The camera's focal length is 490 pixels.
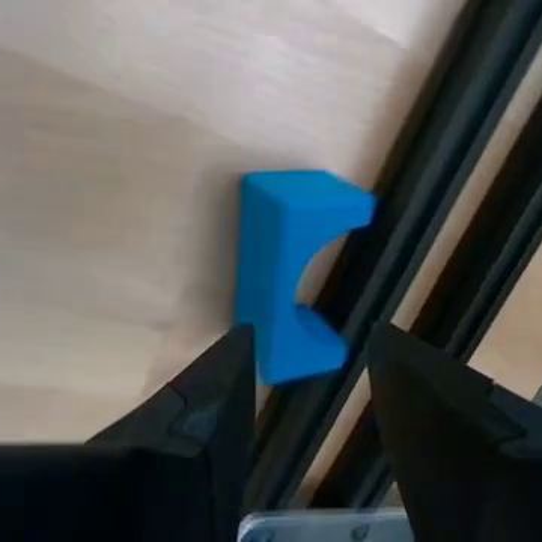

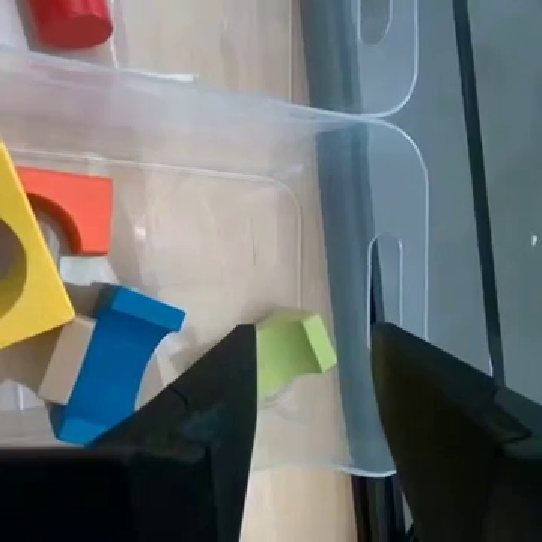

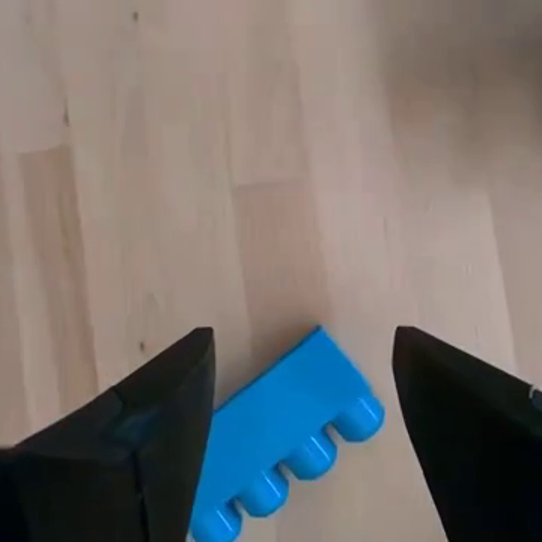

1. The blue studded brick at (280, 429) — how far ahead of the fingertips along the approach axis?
109mm
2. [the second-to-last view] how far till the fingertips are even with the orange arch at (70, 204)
80mm
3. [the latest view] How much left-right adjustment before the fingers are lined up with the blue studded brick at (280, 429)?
3mm to the left
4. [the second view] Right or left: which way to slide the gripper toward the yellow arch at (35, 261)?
left
